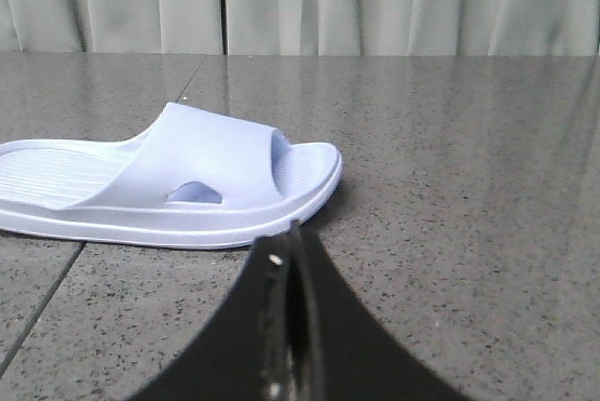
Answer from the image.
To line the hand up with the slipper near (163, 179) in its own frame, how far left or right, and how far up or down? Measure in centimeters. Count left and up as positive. (6.8, -6.1)
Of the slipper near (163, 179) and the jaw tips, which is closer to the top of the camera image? the slipper near (163, 179)
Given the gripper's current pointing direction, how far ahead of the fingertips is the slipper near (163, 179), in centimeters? 17.2
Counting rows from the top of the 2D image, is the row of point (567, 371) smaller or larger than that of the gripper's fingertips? larger
